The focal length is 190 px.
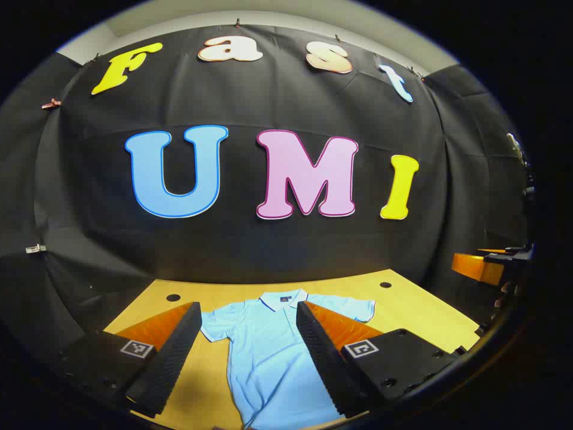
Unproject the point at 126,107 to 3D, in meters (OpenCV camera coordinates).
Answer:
(-0.519, -0.436, 0.385)

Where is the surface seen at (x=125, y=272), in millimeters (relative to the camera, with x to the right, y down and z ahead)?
(-622, 261, 529)

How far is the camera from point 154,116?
43.1 centimetres

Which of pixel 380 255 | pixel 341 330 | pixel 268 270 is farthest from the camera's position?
pixel 380 255

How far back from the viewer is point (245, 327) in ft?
1.485

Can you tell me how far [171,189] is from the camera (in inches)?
19.77

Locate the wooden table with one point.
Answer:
[405,310]

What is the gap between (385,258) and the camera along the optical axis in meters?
0.797

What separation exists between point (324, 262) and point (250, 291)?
310mm

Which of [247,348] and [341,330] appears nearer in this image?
[341,330]

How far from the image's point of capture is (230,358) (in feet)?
1.026

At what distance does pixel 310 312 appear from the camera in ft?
0.424

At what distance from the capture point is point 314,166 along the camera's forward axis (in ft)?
1.949

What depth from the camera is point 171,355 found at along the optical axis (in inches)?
2.38

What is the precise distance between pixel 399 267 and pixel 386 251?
183 millimetres

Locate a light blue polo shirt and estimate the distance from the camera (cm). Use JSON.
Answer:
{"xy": [262, 358], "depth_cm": 32.3}

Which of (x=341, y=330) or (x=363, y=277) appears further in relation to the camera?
(x=363, y=277)

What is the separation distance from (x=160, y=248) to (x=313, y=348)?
2.136 feet

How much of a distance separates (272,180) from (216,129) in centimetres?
24.6
